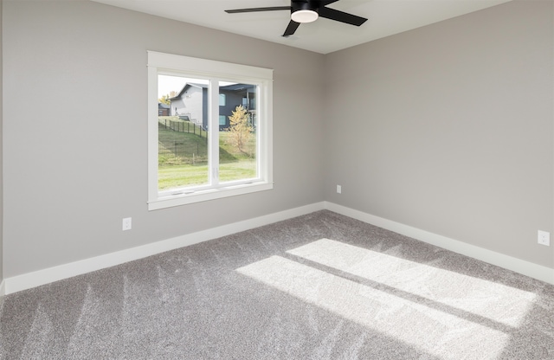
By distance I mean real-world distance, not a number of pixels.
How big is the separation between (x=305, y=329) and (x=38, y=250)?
2.30m

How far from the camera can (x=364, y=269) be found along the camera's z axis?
2.90 meters

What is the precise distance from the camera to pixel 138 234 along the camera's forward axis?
10.3ft

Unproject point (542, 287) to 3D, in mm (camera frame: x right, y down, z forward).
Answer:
(2222, 902, 2582)

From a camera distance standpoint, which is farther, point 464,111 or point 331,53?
point 331,53

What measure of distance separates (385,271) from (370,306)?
0.66 metres

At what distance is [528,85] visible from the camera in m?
2.70

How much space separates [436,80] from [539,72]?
0.91 m

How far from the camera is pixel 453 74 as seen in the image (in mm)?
3217

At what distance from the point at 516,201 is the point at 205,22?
3.53 m

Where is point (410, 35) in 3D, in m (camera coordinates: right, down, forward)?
(1.54, -1.67, 3.56)

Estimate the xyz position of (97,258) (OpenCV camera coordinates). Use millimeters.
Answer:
(-1680, 733, 2885)

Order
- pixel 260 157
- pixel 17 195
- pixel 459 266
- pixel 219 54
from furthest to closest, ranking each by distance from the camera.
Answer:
pixel 260 157 → pixel 219 54 → pixel 459 266 → pixel 17 195

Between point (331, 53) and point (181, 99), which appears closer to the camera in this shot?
point (181, 99)

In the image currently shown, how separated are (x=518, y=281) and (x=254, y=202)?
2.84 meters

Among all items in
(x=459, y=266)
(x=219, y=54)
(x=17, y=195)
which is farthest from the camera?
(x=219, y=54)

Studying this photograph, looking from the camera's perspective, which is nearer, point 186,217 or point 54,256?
point 54,256

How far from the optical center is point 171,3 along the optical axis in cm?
278

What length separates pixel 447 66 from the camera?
3.25 meters

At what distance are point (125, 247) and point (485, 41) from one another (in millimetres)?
4022

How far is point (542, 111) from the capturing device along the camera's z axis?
8.63 feet

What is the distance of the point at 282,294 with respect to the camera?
8.08 feet

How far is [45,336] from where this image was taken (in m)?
1.95
